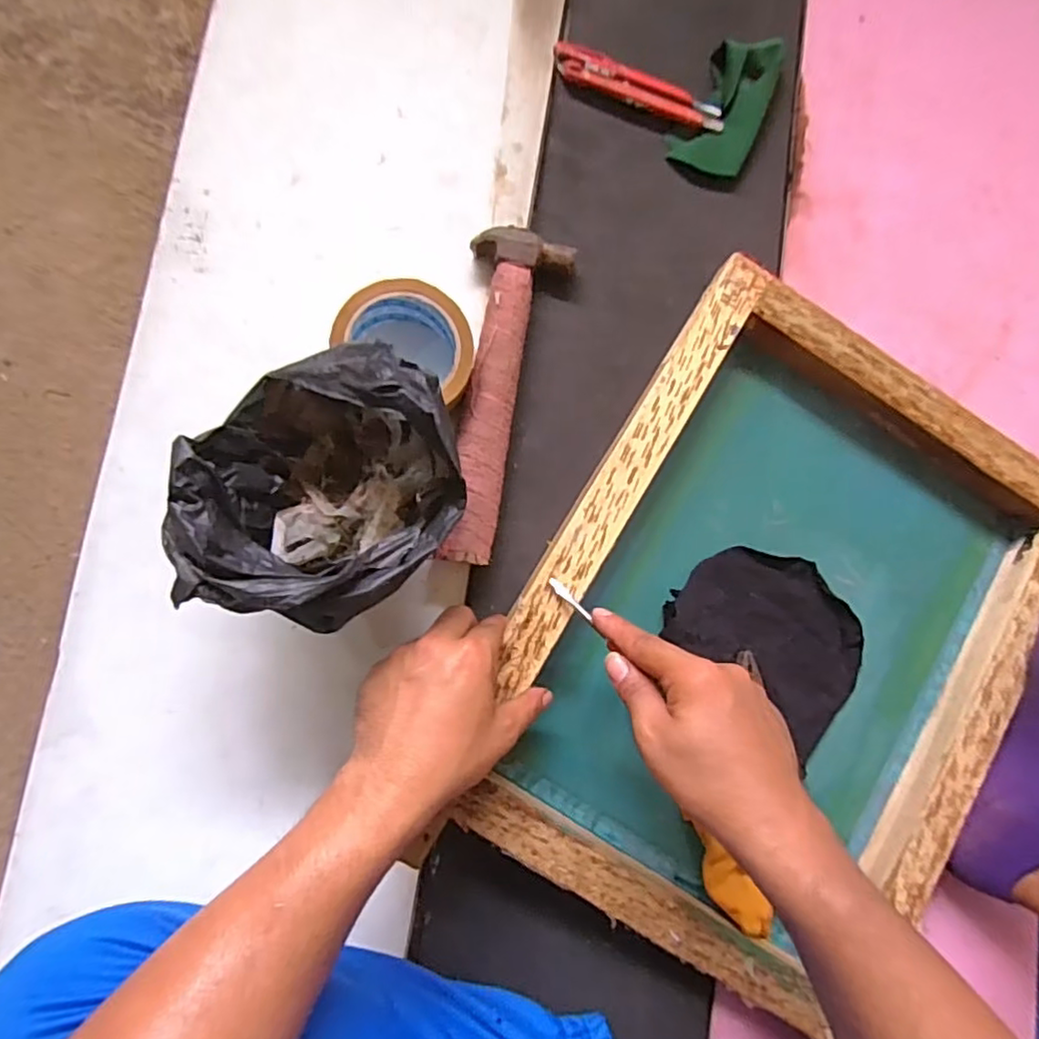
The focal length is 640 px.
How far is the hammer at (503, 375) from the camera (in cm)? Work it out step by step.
Edges: (526, 228), (471, 565)
Real size across the line of sight ≈ 26.3 cm
Size in pixels = √((526 - 471)² + (565 - 228)²) = 341 px
Depth = focal length × real size / size in pixels = 640 × 26.3 / 341 = 49.4 cm
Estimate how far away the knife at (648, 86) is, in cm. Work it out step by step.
Edges: (554, 56), (723, 123)
Real size across the line of sight ≈ 15.3 cm
Size in pixels = √((723 - 554)² + (123 - 56)²) = 182 px
Depth = focal length × real size / size in pixels = 640 × 15.3 / 182 = 53.8 cm
